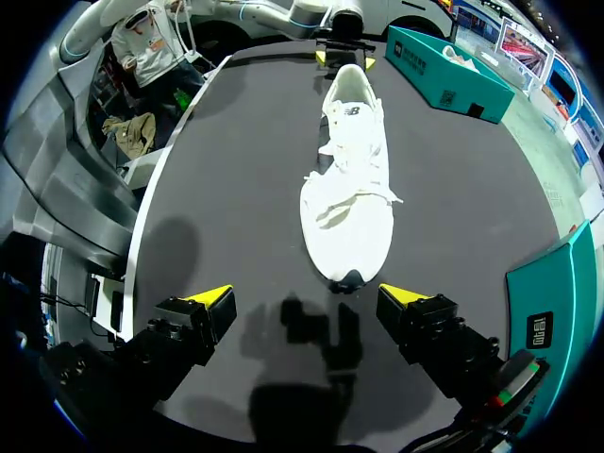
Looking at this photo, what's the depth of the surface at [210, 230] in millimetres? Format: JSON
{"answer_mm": 264}
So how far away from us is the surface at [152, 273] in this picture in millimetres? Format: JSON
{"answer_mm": 241}
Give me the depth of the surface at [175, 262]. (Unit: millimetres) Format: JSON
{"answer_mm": 247}
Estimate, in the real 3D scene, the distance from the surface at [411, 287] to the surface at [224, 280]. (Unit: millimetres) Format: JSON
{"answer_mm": 234}
